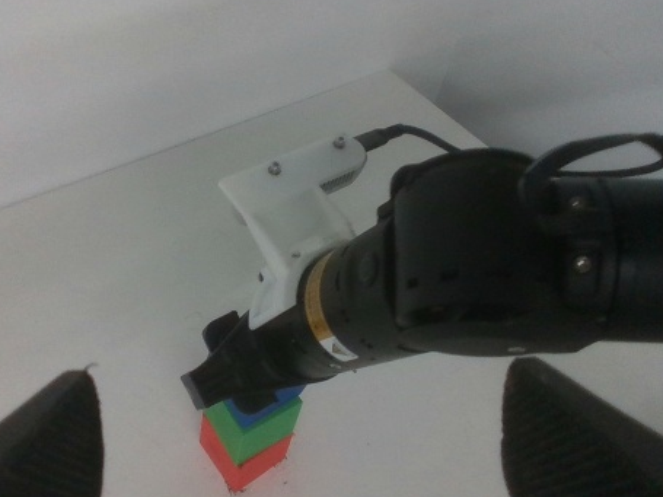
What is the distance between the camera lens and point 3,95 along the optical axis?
58.1 centimetres

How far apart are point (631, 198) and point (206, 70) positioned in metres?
0.593

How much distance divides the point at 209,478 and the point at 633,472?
1.582ft

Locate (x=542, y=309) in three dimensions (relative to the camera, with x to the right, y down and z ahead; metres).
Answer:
(0.065, 0.019, 0.210)

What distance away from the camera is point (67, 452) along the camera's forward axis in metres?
0.099

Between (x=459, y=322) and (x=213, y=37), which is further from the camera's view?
(x=213, y=37)

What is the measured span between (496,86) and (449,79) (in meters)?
0.084

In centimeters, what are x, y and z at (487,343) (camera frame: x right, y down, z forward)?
(5.0, 3.0, 21.7)

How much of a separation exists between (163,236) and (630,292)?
0.546 m

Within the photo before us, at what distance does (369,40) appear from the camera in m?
0.896

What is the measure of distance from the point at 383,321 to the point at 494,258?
0.045m

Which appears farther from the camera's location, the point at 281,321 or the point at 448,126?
the point at 448,126

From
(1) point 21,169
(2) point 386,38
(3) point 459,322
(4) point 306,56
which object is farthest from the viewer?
(2) point 386,38

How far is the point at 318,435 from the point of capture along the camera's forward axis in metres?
0.562

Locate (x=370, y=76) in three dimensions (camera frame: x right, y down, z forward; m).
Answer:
(0.055, -0.243, 0.938)

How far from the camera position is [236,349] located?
1.110 ft

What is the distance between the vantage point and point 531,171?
22.4 centimetres

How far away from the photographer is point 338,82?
2.979 ft

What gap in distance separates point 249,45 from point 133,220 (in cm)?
24.2

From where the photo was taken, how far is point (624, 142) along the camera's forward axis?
0.272 metres

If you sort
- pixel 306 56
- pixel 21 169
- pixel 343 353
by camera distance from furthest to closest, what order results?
1. pixel 306 56
2. pixel 21 169
3. pixel 343 353

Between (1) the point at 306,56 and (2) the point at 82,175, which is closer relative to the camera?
(2) the point at 82,175

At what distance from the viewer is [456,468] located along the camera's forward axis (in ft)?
1.859
